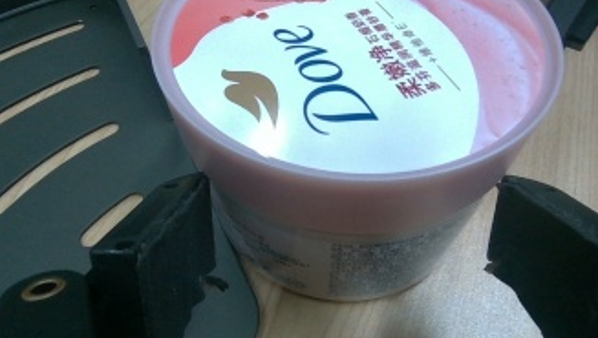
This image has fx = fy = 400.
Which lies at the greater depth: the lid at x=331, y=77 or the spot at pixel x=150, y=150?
It's the spot at pixel x=150, y=150.
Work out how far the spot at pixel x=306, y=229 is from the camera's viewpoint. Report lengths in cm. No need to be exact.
Somewhere near 8cm.
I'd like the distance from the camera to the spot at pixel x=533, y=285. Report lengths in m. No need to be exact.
Roughly 0.07m from the viewpoint.
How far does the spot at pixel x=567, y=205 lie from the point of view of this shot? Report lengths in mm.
Close to 71mm.
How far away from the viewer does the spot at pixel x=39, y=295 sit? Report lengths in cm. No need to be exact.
Looks like 6cm.
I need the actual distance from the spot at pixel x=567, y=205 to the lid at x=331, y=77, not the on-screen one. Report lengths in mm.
Straight line: 51mm.
